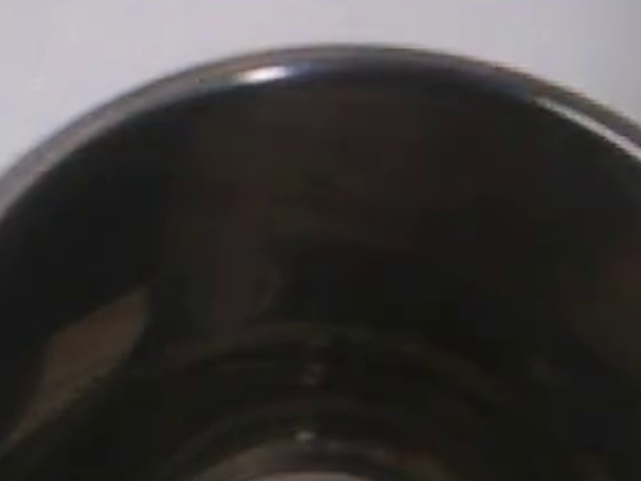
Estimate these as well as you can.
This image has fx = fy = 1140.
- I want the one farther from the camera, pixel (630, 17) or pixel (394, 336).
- pixel (630, 17)
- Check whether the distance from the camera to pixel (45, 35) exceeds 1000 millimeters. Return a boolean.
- false
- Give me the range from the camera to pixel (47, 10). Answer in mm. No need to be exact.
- 623 millimeters
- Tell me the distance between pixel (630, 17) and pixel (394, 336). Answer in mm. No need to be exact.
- 583 millimeters
